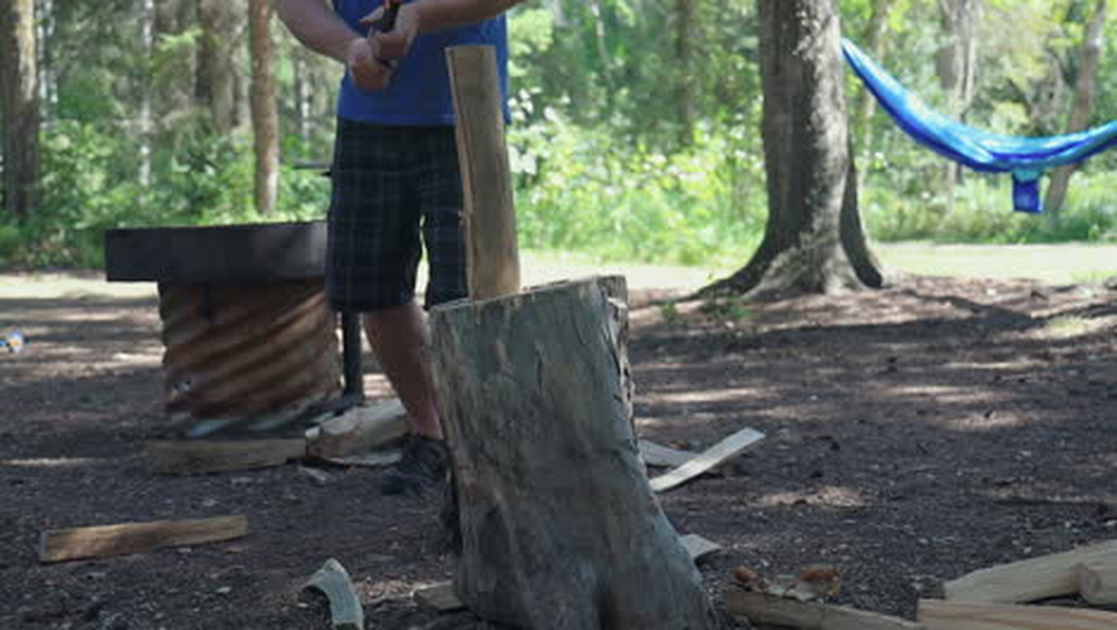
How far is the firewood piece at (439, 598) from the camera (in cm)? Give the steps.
Endpoints: (414, 600), (456, 592)
Physical size: about 8.2 cm
Apparent size = sqrt((456 - 414)^2 + (600 - 592)^2) = 43 px
Focal length: about 1440 px
Distance = focal length * physical size / apparent size = 1440 * 8.2 / 43 = 274.6 cm
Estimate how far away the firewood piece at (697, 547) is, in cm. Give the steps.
Endpoints: (684, 547), (721, 547)
Physical size: about 8.1 cm
Apparent size = 721 - 684 = 37 px
Distance = focal length * physical size / apparent size = 1440 * 8.1 / 37 = 315.2 cm
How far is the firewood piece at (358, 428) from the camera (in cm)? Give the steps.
Endpoints: (307, 450), (405, 412)
Physical size: about 34.1 cm
Apparent size = sqrt((405 - 307)^2 + (450 - 412)^2) = 105 px
Distance = focal length * physical size / apparent size = 1440 * 34.1 / 105 = 467.7 cm
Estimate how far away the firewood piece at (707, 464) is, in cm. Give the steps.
Endpoints: (652, 490), (759, 430)
Physical size: about 36.0 cm
Apparent size = sqrt((759 - 652)^2 + (490 - 430)^2) = 123 px
Distance = focal length * physical size / apparent size = 1440 * 36.0 / 123 = 421.5 cm
